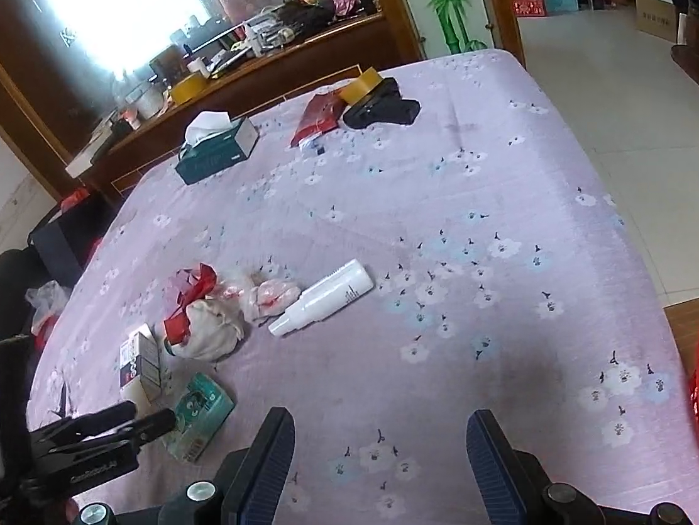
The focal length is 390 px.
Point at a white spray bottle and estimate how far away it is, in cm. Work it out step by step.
Position in the image: (324, 299)
Opposite edges: (271, 333), (367, 271)
Size in the image = √((367 − 271)² + (333 − 271)²) = 114 px
Physical size ≈ 10.1 cm
Depth = focal length × physical size / size in the image = 390 × 10.1 / 114 = 34.6 cm
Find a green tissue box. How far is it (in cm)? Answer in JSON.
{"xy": [217, 148], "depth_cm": 58.2}
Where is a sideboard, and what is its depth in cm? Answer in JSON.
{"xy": [239, 76], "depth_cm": 77.9}
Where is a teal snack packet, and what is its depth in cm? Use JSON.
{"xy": [196, 413], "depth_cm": 30.8}
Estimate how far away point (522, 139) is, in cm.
38.7
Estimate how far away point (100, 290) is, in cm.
55.8
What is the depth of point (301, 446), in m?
0.278
